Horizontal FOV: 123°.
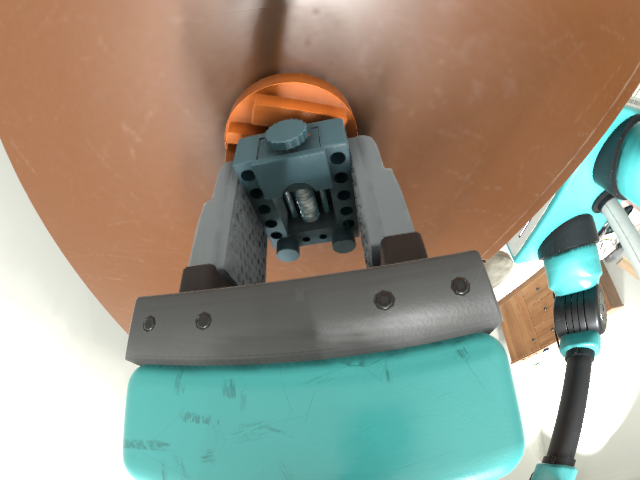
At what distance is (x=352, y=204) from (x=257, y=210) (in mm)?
39

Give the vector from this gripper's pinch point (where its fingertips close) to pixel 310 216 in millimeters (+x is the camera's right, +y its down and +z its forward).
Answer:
(3, 15, 4)

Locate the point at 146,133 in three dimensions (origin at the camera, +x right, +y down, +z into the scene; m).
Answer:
(-0.092, -0.057, 0.133)

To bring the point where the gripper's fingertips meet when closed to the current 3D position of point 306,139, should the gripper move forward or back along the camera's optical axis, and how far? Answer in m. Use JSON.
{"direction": "back", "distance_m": 0.026}

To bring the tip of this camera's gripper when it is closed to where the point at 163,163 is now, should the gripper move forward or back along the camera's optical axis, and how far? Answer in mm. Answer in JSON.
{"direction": "forward", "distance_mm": 22}

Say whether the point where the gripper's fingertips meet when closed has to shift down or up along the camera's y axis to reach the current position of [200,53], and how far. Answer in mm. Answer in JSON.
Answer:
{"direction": "up", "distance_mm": 55}

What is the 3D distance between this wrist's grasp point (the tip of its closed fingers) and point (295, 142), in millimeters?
32

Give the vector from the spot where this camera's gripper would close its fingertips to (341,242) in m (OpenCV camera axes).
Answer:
(0.017, 0.027, 0.002)

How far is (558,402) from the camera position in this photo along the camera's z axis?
2251 millimetres

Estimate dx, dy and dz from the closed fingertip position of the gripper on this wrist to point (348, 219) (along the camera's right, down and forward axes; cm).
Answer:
(2.0, 1.6, 0.8)

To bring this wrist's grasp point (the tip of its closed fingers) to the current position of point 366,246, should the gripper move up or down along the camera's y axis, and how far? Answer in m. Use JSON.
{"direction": "down", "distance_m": 0.028}

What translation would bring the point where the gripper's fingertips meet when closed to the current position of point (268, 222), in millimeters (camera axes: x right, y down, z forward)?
(-16, 18, 3)

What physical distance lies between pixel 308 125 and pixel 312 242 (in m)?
0.056

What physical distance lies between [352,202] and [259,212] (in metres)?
0.039

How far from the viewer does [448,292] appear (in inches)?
2.40

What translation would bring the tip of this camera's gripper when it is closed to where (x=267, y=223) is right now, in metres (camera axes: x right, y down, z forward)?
(-0.016, 0.018, 0.002)

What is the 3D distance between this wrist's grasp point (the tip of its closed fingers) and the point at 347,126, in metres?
0.033

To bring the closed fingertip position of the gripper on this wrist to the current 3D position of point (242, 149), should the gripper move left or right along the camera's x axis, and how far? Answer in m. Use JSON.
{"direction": "left", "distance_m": 0.022}

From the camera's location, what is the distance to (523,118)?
0.452 ft

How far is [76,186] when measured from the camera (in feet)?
0.499
